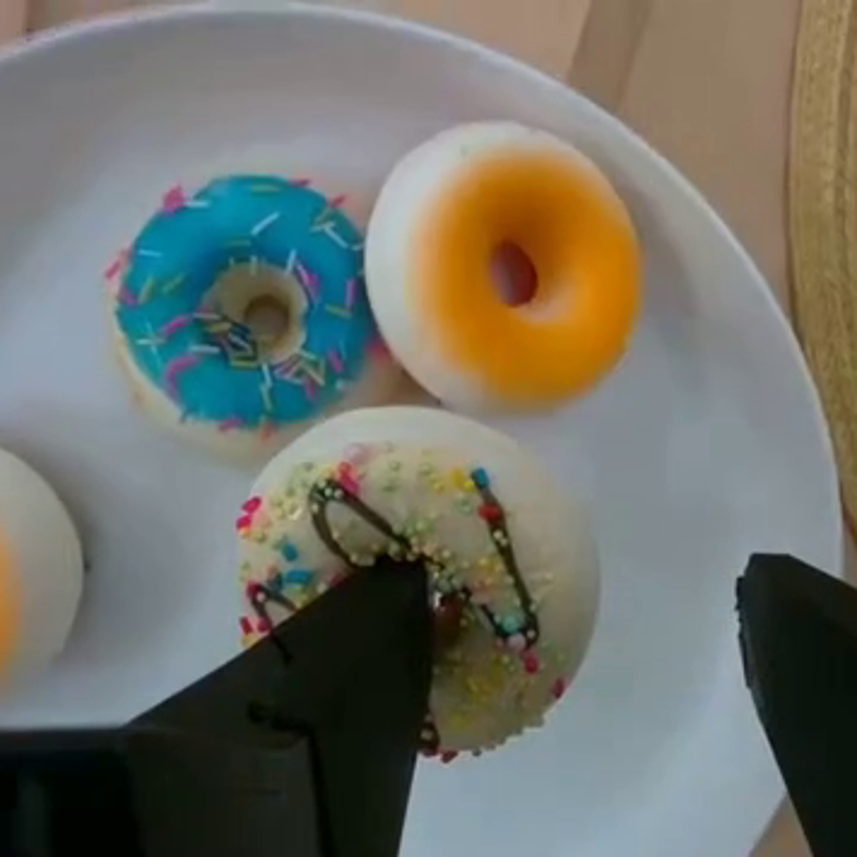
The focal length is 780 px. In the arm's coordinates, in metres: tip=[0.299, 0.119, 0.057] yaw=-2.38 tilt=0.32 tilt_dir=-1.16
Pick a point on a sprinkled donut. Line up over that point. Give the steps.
Sprinkled donut: at (434, 566)
Spot straight below the gripper: (596, 577)
Error right in the image ≈ -0.023 m
Error up in the image ≈ 0.005 m
Image right, in the arm's axes = (cos(yaw), sin(yaw)) = (cos(-2.38), sin(-2.38)) = (-0.724, -0.690)
Image up, in the arm's axes = (-sin(yaw), cos(yaw)) = (0.690, -0.724)
Move = error right * image right + error up * image up = -0.023 * (-0.724, -0.690) + 0.005 * (0.690, -0.724) = (0.020, 0.012) m
New position = tip + move = (0.299, 0.119) + (0.020, 0.012) = (0.319, 0.131) m
Length of the move = sqrt(0.020^2 + 0.012^2) = 0.023 m
Lined up already (within 0.02 m)? 0.023 >= 0.02, so no
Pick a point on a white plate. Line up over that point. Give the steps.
White plate: at (713, 434)
Spot straight below the gripper: (596, 577)
Error right in the image ≈ 0.032 m
Error up in the image ≈ 0.018 m
Image right, in the arm's axes = (cos(yaw), sin(yaw)) = (cos(-2.38), sin(-2.38)) = (-0.724, -0.690)
Image up, in the arm's axes = (-sin(yaw), cos(yaw)) = (0.690, -0.724)
Move = error right * image right + error up * image up = 0.032 * (-0.724, -0.690) + 0.018 * (0.690, -0.724) = (-0.011, -0.035) m
New position = tip + move = (0.299, 0.119) + (-0.011, -0.035) = (0.288, 0.084) m
Length of the move = sqrt((-0.011)^2 + (-0.035)^2) = 0.037 m
Lined up already (within 0.02 m)? 0.037 >= 0.02, so no
